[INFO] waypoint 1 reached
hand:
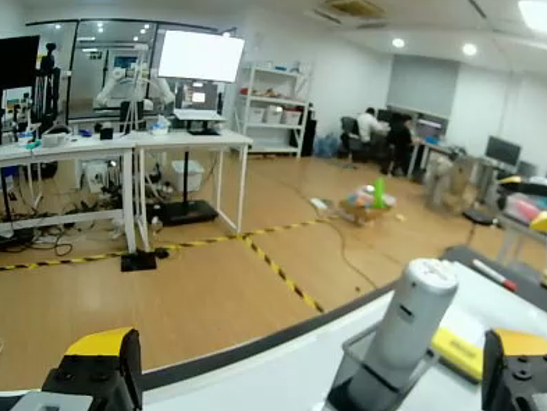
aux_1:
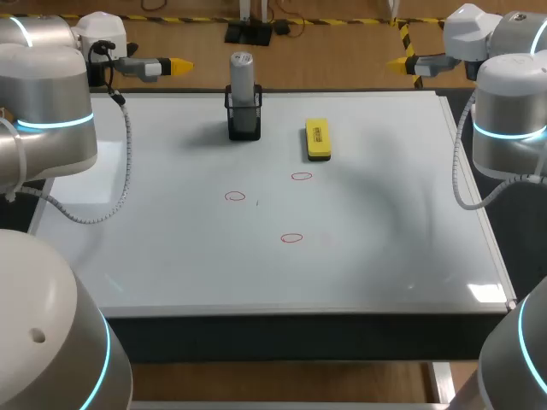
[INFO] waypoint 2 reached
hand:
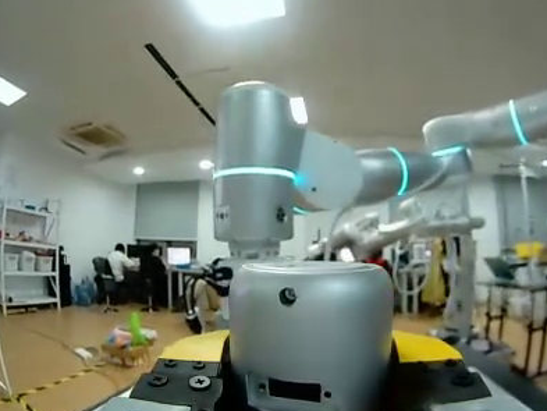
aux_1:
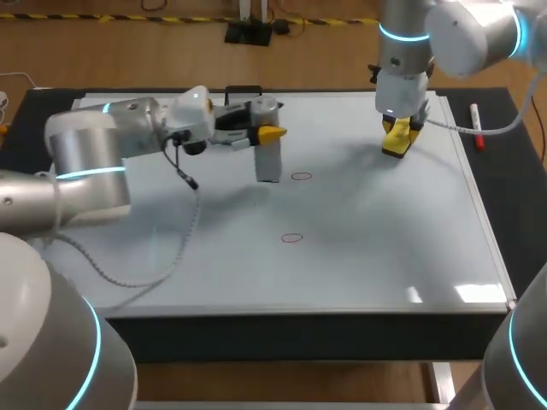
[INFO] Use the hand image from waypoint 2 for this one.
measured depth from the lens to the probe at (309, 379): 0.07 metres
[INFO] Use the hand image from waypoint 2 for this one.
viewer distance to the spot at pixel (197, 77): 2.61 metres
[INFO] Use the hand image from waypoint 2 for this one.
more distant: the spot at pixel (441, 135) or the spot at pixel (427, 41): The spot at pixel (427, 41)
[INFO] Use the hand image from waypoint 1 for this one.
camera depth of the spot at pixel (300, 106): 4.93 metres
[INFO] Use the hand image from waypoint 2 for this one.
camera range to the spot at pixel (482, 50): 1.82 metres
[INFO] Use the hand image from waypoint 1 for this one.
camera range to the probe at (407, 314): 0.20 metres
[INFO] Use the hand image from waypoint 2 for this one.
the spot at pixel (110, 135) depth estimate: 3.73 metres
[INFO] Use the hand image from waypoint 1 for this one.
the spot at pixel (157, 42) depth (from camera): 4.55 metres
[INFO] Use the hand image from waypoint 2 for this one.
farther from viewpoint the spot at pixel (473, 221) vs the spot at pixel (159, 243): The spot at pixel (159, 243)
